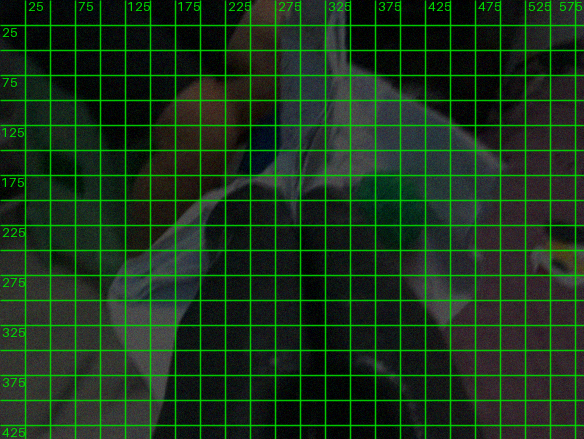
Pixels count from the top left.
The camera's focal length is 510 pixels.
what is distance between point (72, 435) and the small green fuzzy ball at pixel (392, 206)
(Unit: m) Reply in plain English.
The distance from point (72, 435) to the small green fuzzy ball at pixel (392, 206) is 0.961 m.
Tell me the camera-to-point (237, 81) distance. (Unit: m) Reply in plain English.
From where the picture was taken, point (237, 81) is about 0.858 m away.
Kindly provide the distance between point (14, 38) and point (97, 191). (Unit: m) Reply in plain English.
The estimated distance from point (97, 191) to point (14, 38) is 0.315 m.
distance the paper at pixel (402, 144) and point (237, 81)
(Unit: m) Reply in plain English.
Going straight from the paper at pixel (402, 144) to point (237, 81) covers 0.779 m.
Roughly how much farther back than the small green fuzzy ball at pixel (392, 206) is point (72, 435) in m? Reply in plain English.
From the viewpoint, point (72, 435) is farther than the small green fuzzy ball at pixel (392, 206) by approximately 0.783 m.
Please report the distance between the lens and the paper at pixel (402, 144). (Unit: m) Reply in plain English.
The distance from the camera to the paper at pixel (402, 144) is 0.119 m.
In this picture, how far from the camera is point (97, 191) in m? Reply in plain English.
Point (97, 191) lies at roughly 0.986 m from the camera.
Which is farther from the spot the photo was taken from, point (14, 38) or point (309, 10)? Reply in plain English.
Between point (14, 38) and point (309, 10), the greater distance from the camera belongs to point (14, 38).
